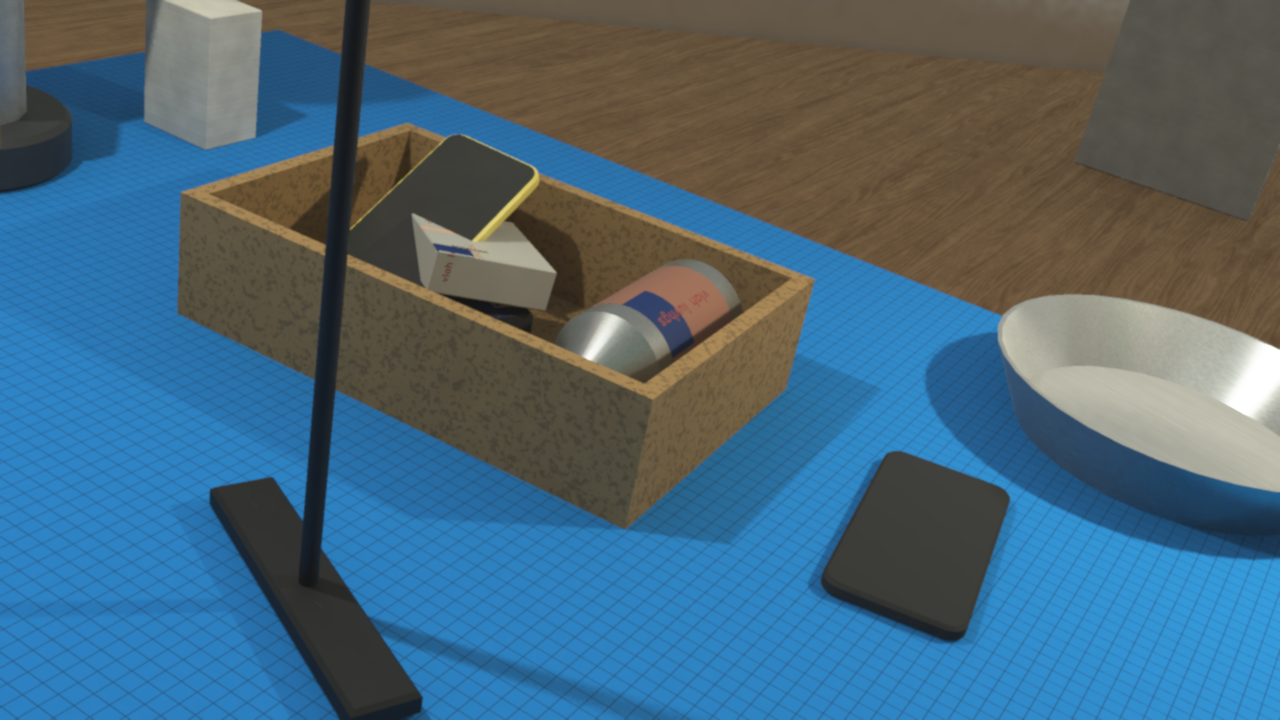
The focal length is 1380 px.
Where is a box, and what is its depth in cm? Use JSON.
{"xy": [202, 70], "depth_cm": 98.0}
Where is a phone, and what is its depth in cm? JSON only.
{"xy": [918, 545], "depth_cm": 69.9}
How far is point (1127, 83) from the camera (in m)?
3.545
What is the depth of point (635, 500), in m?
0.676
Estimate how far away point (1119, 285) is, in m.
2.932
